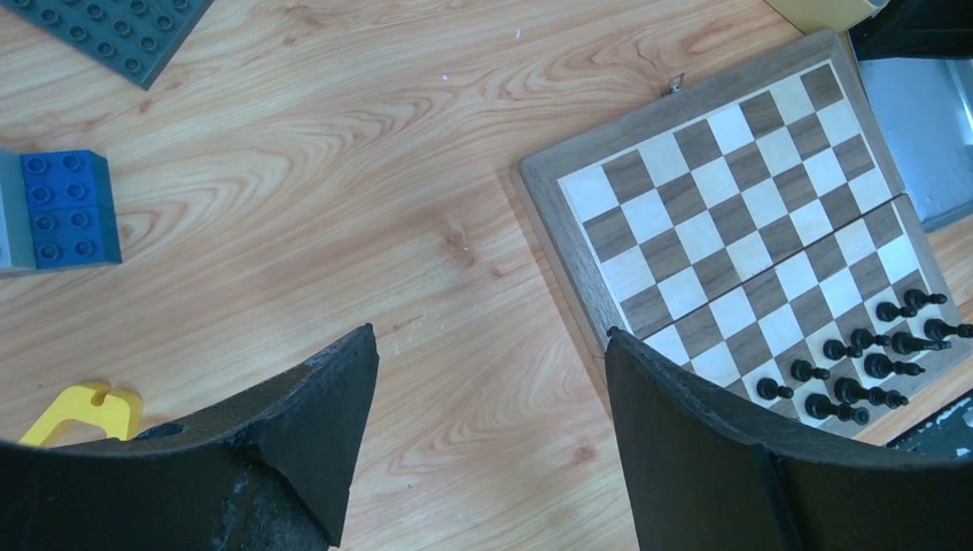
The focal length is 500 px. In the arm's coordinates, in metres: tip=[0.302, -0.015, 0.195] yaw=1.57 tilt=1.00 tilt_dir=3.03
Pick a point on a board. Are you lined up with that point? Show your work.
Board: pixel (734, 240)
Spot straight below the gripper: (441, 332)
Offset right in the image ≈ 0.206 m
Offset up in the image ≈ 0.069 m
Image right, in the arm's axes = (cos(yaw), sin(yaw)) = (cos(1.57), sin(1.57)) = (0.001, 1.000)
Image up, in the arm's axes = (-sin(yaw), cos(yaw)) = (-1.000, 0.001)
Move = offset right · image right + offset up · image up = 0.206 · (0.001, 1.000) + 0.069 · (-1.000, 0.001) = (-0.069, 0.206) m
Target = tip + move = (0.302, -0.015) + (-0.069, 0.206) = (0.233, 0.191) m
Distance to move = √((-0.069)² + 0.206²) = 0.217 m
Lined up (within 0.02 m)? 0.217 ≥ 0.02, so no
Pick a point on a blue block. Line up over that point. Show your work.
Blue block: pixel (65, 177)
Spot straight below the gripper: (441, 332)
Offset right in the image ≈ -0.213 m
Offset up in the image ≈ 0.083 m
Image right, in the arm's axes = (cos(yaw), sin(yaw)) = (cos(1.57), sin(1.57)) = (0.001, 1.000)
Image up, in the arm's axes = (-sin(yaw), cos(yaw)) = (-1.000, 0.001)
Move = offset right · image right + offset up · image up = -0.213 · (0.001, 1.000) + 0.083 · (-1.000, 0.001) = (-0.083, -0.213) m
Target = tip + move = (0.302, -0.015) + (-0.083, -0.213) = (0.219, -0.228) m
Distance to move = √((-0.083)² + (-0.213)²) = 0.229 m
Lined up before moving (within 0.02 m)? 0.229 ≥ 0.02, so no
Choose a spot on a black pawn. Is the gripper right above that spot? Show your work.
Black pawn: pixel (819, 406)
Spot straight below the gripper: (441, 332)
Offset right in the image ≈ 0.274 m
Offset up in the image ≈ -0.051 m
Image right, in the arm's axes = (cos(yaw), sin(yaw)) = (cos(1.57), sin(1.57)) = (0.001, 1.000)
Image up, in the arm's axes = (-sin(yaw), cos(yaw)) = (-1.000, 0.001)
Move = offset right · image right + offset up · image up = 0.274 · (0.001, 1.000) + (-0.051) · (-1.000, 0.001) = (0.051, 0.274) m
Target = tip + move = (0.302, -0.015) + (0.051, 0.274) = (0.353, 0.259) m
Distance to move = √(0.051² + 0.274²) = 0.279 m
Lined up (within 0.02 m)? 0.279 ≥ 0.02, so no
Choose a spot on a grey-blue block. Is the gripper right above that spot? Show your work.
Grey-blue block: pixel (130, 33)
Spot straight below the gripper: (441, 332)
Offset right in the image ≈ -0.192 m
Offset up in the image ≈ 0.175 m
Image right, in the arm's axes = (cos(yaw), sin(yaw)) = (cos(1.57), sin(1.57)) = (0.001, 1.000)
Image up, in the arm's axes = (-sin(yaw), cos(yaw)) = (-1.000, 0.001)
Move = offset right · image right + offset up · image up = -0.192 · (0.001, 1.000) + 0.175 · (-1.000, 0.001) = (-0.175, -0.192) m
Target = tip + move = (0.302, -0.015) + (-0.175, -0.192) = (0.127, -0.207) m
Distance to move = √((-0.175)² + (-0.192)²) = 0.260 m
Lined up (within 0.02 m)? 0.260 ≥ 0.02, so no
